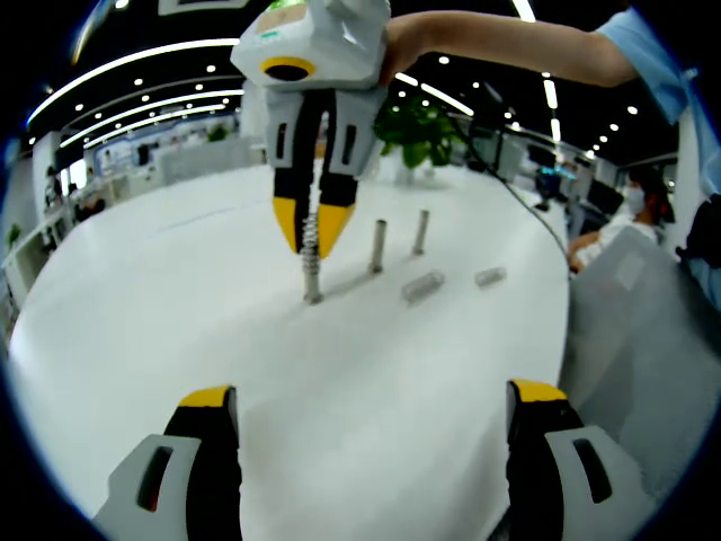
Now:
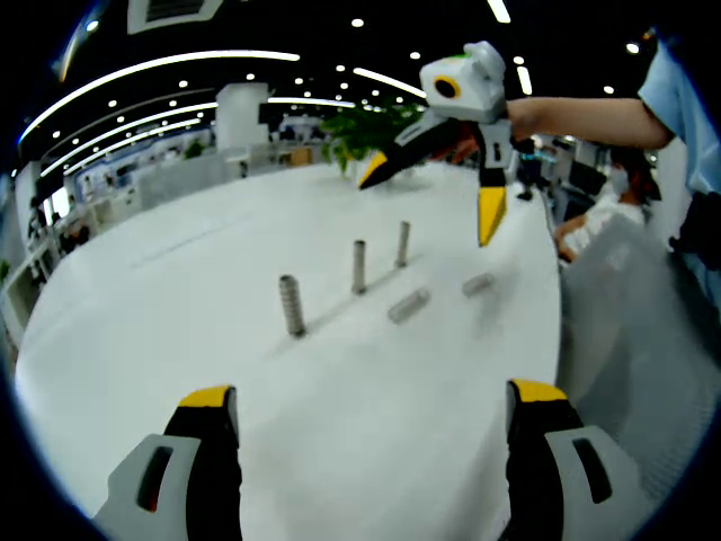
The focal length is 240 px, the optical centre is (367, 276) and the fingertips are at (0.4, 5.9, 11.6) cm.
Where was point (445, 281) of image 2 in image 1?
[459, 270]
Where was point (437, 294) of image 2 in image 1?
[451, 281]
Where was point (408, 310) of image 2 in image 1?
[422, 292]
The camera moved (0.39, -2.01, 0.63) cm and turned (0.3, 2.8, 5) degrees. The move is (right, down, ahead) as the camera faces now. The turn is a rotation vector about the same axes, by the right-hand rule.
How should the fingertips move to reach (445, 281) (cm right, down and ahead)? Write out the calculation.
Same point in image 1: (459, 270)
Lens distortion: small
Without the rotation = (459, 270) rotated by (-0.3, -2.8, -5) degrees = (445, 264)
Parallax in y = 264 - 281 = -17 px
Pixels from centre = 264 - 276 = -12 px
Depth = (focal length * move down - pixels from centre * move ahead) / parallax = (240 * (-2.01) - (-12) * 0.63) / (-17) = (-482.4 - (-7.56)) / (-17) = -474.84 / (-17) = 27.9 cm
Right of the camera: about 9.5 cm
Down from the camera: about 0.6 cm
Offset = (right, down, depth) - fingertips = (9.5, 0.6, 27.9) - (0.4, 5.9, 11.6) = (9.1, -5.3, 16.3) cm
Would the fingertips close on that exact spot? no
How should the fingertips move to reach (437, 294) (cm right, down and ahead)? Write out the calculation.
Same point in image 1: (451, 281)
Lens distortion: too large to triangulate
Depth: about 25.9 cm
Right of the camera: about 7.9 cm
Down from the camera: about 2.1 cm
Offset = (right, down, depth) - fingertips = (7.9, 2.1, 25.9) - (0.4, 5.9, 11.6) = (7.5, -3.8, 14.3) cm
Would the fingertips close on that exact spot? no
